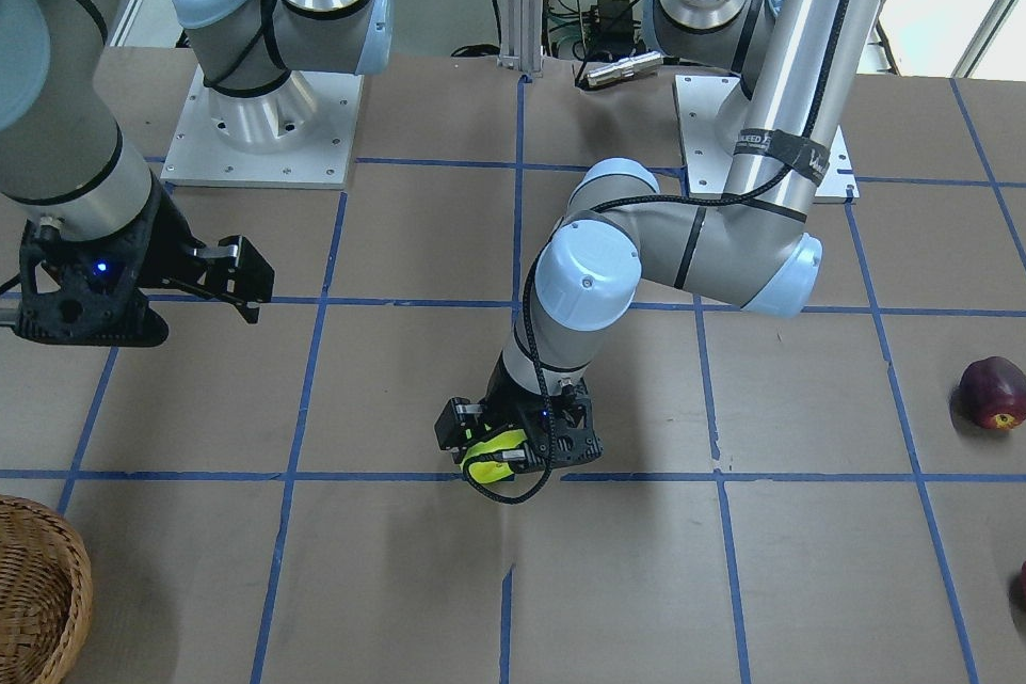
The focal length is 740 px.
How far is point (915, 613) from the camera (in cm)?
79.8
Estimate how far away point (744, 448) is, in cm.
88.5
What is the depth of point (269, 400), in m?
0.889
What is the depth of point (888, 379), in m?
0.943
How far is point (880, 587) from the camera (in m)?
0.807
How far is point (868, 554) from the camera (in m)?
0.828
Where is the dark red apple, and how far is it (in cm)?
(991, 393), 86.5 cm
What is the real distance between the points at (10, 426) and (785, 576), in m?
0.897
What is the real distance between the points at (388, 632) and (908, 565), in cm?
56.9
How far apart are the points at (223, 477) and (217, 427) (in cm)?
6.6
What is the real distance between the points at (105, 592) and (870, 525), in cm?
82.6
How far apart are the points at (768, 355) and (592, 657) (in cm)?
43.2
